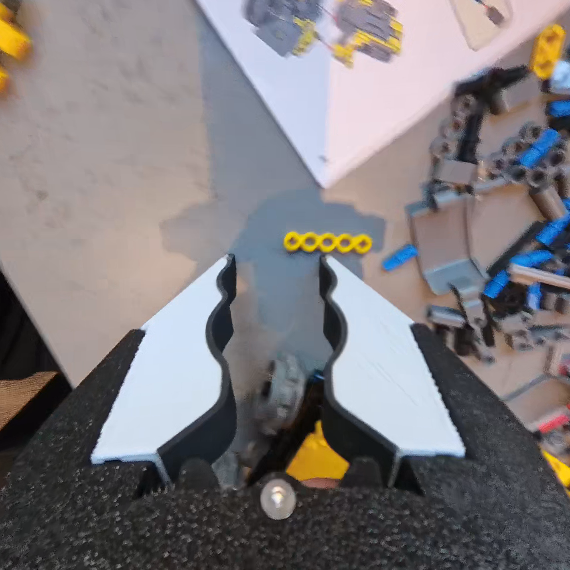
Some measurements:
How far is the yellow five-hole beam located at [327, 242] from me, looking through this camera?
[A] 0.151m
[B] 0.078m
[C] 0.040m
[A]
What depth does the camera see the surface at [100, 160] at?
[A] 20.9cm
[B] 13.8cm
[B]
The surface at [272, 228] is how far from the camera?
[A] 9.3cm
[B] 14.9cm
[B]
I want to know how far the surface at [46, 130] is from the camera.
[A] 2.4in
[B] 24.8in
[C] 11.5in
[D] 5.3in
[D]
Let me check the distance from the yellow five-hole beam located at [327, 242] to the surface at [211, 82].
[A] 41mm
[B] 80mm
[B]
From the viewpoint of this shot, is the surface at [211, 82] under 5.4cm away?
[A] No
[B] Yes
[A]
